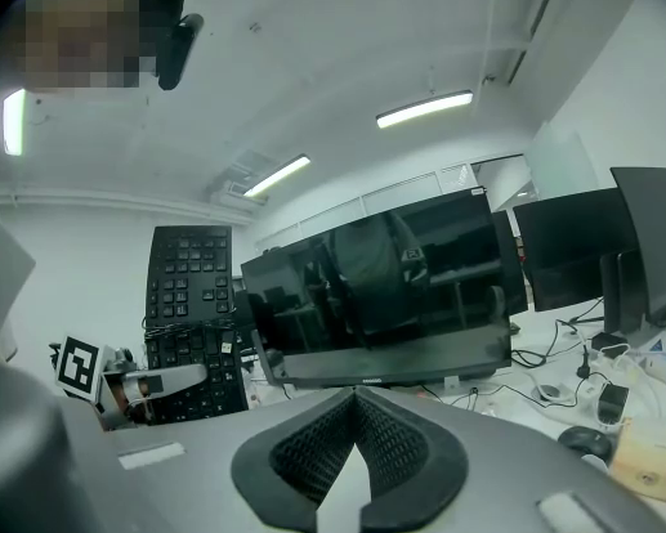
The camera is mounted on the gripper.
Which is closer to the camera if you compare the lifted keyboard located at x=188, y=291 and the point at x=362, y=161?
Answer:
the lifted keyboard located at x=188, y=291
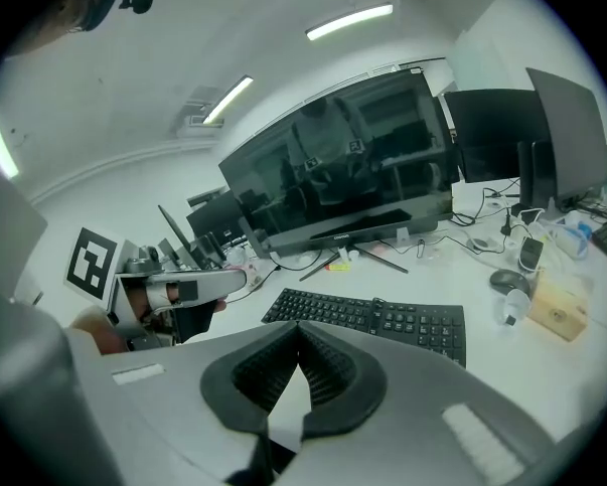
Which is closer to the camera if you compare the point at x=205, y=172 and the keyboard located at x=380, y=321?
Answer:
the keyboard located at x=380, y=321
